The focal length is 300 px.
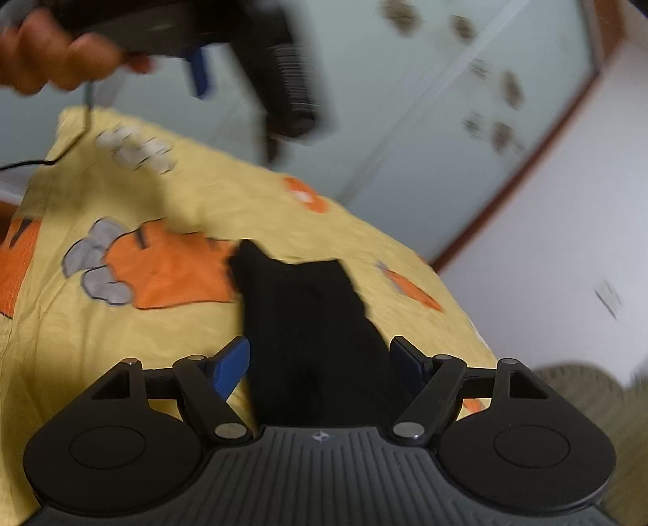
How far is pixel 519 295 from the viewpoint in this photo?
1229 millimetres

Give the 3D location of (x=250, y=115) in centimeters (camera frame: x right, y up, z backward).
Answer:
(-19.5, 41.1, -67.4)

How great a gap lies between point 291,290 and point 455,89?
100.0 centimetres

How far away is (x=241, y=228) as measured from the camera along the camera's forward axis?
29.4cm

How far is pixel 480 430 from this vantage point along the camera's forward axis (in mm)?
52

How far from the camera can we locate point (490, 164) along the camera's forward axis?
118.8 cm

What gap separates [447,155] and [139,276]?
1.171m

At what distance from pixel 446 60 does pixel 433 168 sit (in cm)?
43.8

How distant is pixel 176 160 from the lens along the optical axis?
1.021 ft

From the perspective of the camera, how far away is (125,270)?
164 mm

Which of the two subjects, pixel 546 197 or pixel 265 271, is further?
pixel 546 197

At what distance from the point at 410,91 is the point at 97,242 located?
938 millimetres

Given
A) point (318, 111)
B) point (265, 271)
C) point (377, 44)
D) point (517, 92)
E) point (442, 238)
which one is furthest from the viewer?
point (442, 238)

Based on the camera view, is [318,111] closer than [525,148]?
Yes

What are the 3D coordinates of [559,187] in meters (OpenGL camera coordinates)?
(1.197, 0.453, -1.151)

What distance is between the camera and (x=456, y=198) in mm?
1267

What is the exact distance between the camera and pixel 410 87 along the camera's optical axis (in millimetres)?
775

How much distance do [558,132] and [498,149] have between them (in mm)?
514

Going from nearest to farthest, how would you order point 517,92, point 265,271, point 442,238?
point 265,271
point 517,92
point 442,238

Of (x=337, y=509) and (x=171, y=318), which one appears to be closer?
(x=337, y=509)

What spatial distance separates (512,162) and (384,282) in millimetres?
1298

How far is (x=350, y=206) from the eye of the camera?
103.9cm

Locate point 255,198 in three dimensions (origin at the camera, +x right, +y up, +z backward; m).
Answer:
(-0.090, 0.098, -0.364)
